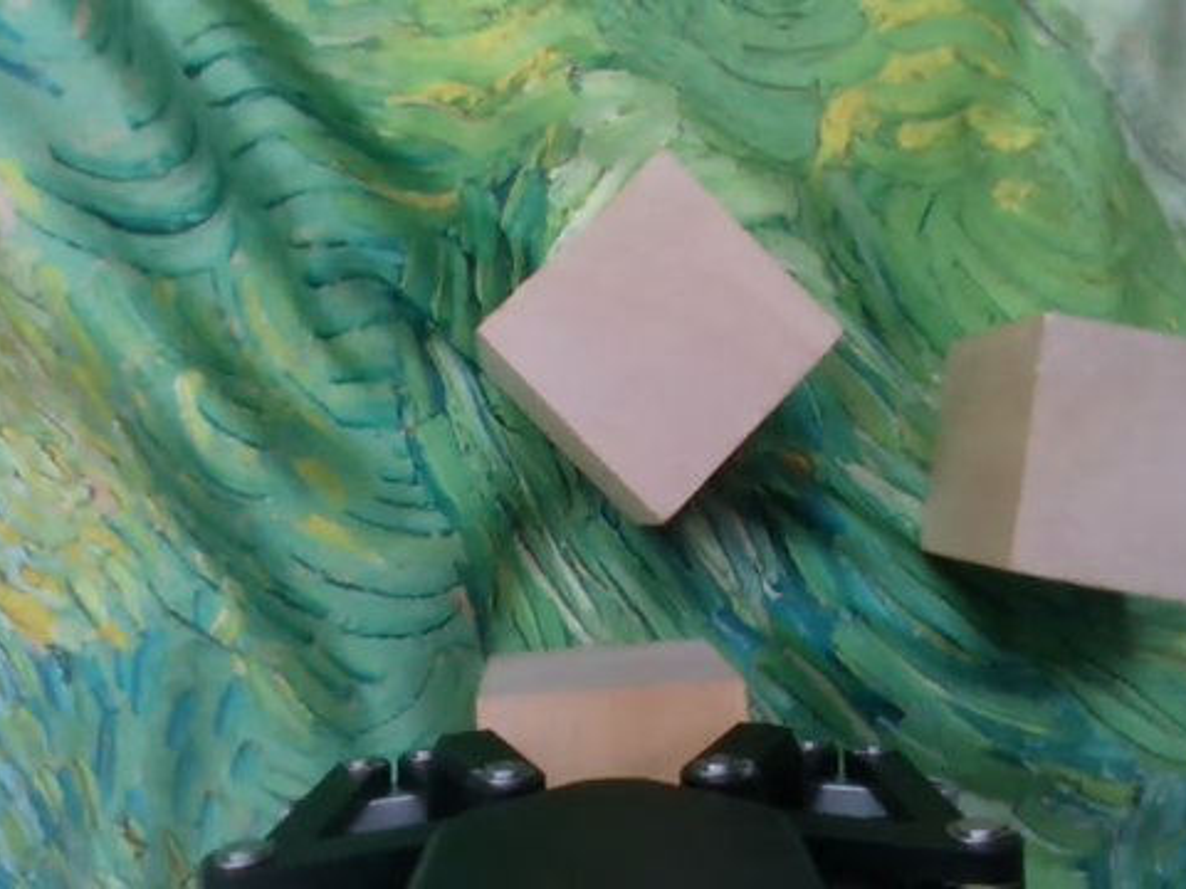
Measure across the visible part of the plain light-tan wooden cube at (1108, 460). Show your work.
Real size: about 5.6 cm
Edges: (1089, 584), (1129, 330)
Apparent size = sqrt((1129 - 1089)^2 + (584 - 330)^2) = 257 px
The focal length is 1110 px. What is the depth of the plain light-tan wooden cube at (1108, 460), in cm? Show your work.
Depth = focal length * real size / apparent size = 1110 * 5.6 / 257 = 24.2 cm
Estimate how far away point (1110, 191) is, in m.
0.30
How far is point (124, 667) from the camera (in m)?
0.28
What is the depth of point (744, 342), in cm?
23.5
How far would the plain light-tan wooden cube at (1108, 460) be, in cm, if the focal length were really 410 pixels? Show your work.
Depth = focal length * real size / apparent size = 410 * 5.6 / 257 = 8.9 cm
